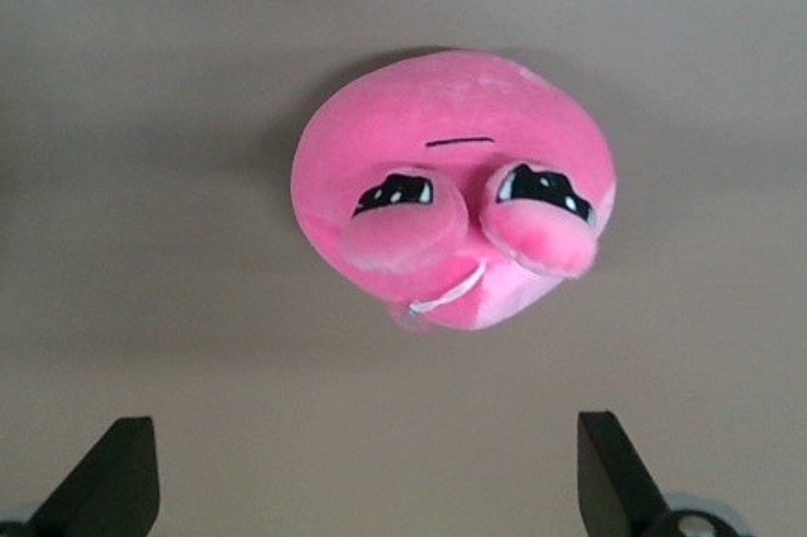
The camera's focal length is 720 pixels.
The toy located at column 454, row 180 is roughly 17 centimetres across.
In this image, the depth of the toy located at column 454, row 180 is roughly 34 centimetres.
